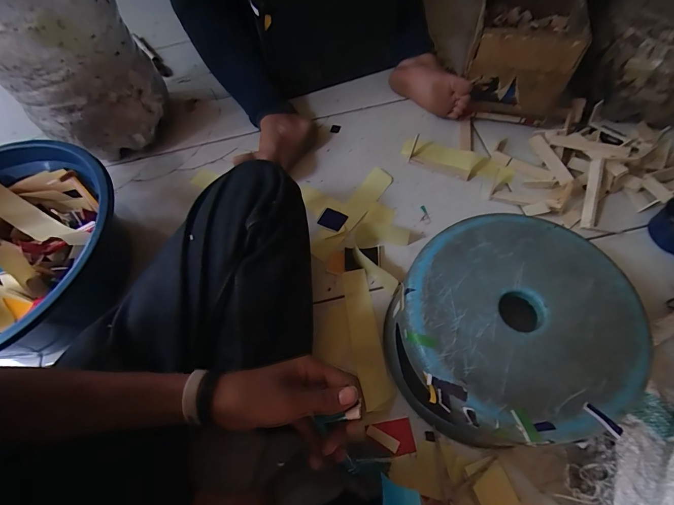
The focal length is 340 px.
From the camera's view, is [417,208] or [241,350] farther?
[417,208]

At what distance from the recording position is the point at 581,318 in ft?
1.094

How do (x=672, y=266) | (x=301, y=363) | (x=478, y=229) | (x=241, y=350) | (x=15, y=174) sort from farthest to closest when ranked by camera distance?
1. (x=15, y=174)
2. (x=672, y=266)
3. (x=241, y=350)
4. (x=478, y=229)
5. (x=301, y=363)

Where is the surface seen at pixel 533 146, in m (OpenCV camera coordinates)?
(0.344, -0.187, 0.597)

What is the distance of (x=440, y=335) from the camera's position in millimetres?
331

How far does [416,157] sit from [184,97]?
56.5cm

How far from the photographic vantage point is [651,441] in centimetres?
34.2

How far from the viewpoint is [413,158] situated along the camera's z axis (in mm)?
634

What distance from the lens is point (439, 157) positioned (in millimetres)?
635

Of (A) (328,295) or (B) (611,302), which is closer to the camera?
(B) (611,302)

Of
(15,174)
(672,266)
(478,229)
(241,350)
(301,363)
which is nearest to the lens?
(301,363)

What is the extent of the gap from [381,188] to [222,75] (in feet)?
2.180

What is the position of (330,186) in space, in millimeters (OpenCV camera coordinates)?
(-12, -122, 633)

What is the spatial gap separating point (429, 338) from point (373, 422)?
0.187m

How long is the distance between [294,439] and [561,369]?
0.271 metres

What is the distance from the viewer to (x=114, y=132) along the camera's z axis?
26.81 inches

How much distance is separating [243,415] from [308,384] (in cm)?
6.3

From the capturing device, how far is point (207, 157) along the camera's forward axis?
0.691 meters

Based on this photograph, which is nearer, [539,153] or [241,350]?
[241,350]

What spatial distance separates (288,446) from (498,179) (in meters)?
0.527

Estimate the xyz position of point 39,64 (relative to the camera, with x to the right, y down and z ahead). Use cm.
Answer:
(-46.7, -29.5, 53.4)

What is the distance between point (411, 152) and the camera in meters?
0.635

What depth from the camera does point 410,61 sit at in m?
0.694
